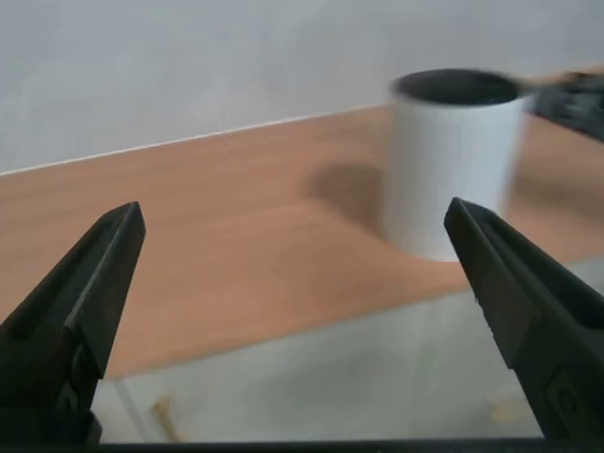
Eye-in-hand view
Now find how far the holder @ (454, 160) is from point (234, 34). Tell me briefly. roughly 54.5cm
is the camera less than 20cm away from the holder @ (454, 160) No.
What's the camera's distance to point (349, 194)? Tell me briefly. About 62.6cm.
How distant is point (349, 194) from point (386, 48)? Tell me briefly. It comes to 43.9cm.
